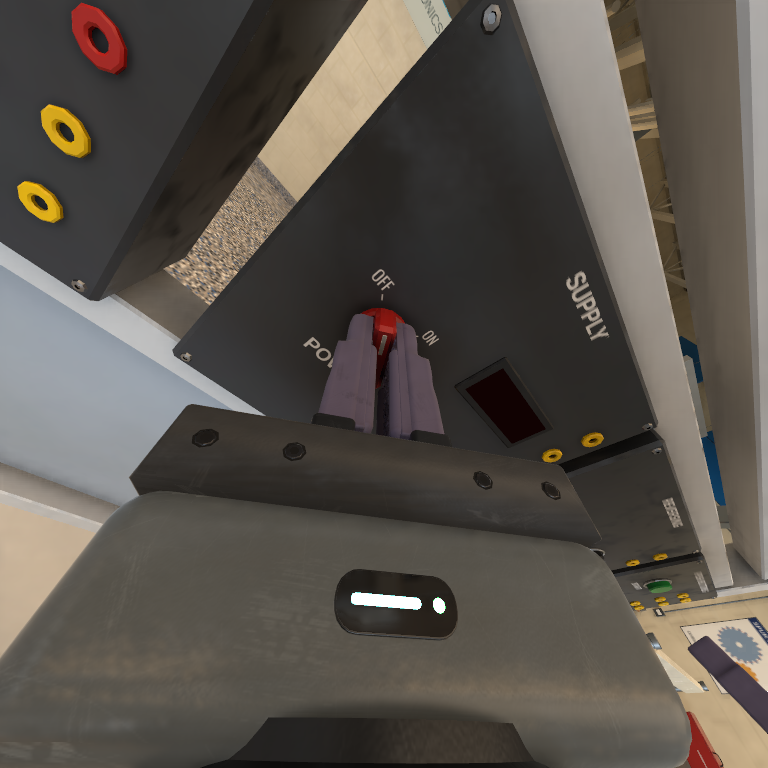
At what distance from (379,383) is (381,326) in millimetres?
32

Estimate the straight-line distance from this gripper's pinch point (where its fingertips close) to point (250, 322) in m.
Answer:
0.072

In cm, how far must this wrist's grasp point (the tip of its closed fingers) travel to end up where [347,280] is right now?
3.5

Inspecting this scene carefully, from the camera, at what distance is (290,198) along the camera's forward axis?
411.5cm

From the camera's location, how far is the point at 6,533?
0.416 m

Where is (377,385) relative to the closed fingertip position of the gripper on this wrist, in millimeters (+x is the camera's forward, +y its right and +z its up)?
(-5, -1, -23)

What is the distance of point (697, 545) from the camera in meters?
0.329

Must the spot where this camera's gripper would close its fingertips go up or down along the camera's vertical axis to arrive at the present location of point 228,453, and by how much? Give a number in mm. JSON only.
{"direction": "down", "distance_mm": 36}

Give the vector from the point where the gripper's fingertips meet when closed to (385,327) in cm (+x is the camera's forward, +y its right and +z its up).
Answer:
(-2.4, 0.3, 0.3)

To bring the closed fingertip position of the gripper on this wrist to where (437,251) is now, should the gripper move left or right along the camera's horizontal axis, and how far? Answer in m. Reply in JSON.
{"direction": "right", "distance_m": 0.028}

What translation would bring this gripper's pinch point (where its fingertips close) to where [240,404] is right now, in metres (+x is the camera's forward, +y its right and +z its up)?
(0.065, -0.106, -0.038)

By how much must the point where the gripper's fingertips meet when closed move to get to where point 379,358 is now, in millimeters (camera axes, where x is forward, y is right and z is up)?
(-15, 1, -10)

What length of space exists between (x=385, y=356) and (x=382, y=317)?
18 millimetres

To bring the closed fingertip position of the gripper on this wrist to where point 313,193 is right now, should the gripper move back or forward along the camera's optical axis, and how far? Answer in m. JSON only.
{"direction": "back", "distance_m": 0.032}

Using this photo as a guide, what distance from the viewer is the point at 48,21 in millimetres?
92

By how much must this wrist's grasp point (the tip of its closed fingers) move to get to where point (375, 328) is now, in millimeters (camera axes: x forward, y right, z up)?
(-23, -1, 3)

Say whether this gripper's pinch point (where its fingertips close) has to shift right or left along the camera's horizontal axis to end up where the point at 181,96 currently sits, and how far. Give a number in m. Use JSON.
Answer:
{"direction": "left", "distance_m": 0.070}

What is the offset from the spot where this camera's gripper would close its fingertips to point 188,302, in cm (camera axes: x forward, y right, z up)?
(5.2, -13.7, 3.6)

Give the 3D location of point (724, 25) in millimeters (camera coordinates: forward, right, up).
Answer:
(105, 125, 132)
